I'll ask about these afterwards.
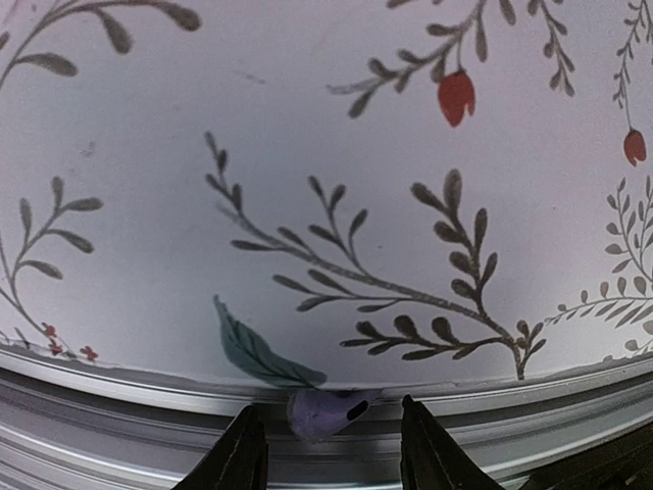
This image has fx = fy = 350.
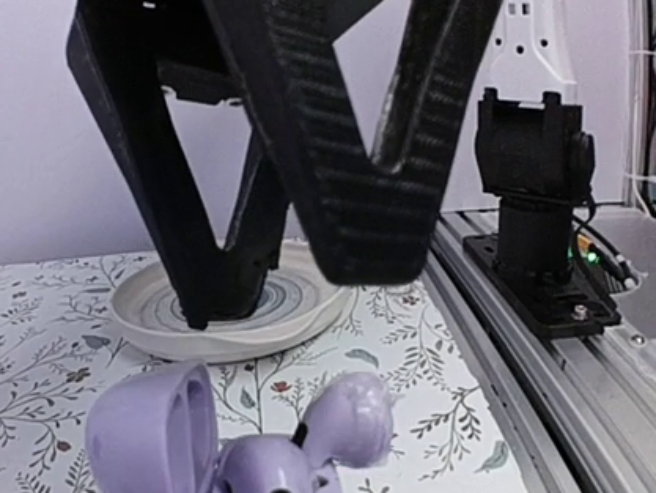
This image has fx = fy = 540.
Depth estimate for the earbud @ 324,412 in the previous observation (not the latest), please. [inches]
3.3
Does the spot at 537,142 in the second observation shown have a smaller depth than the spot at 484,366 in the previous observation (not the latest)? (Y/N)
N
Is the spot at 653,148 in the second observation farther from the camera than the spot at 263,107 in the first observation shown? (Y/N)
Y
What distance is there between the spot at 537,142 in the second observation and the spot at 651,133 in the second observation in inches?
14.5
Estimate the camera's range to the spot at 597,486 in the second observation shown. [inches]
8.8
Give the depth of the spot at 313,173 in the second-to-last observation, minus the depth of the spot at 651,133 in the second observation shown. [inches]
-21.5
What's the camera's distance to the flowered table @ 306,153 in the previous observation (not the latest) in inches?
1.9
